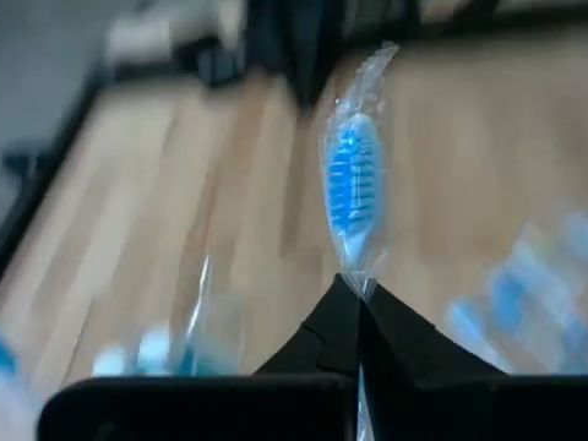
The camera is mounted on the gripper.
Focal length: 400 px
The photo places the spot at (154, 371) at a depth of 0.258 m.
distance from the spot at (118, 43) to the spot at (578, 237) is roughly 0.690 m
Measured from the camera, the spot at (118, 43) is 0.655 m away.
The estimated depth of the spot at (256, 185) from the camera is 0.439 m.
Of the spot at (578, 237) and the spot at (255, 107), nearest the camera position is the spot at (578, 237).
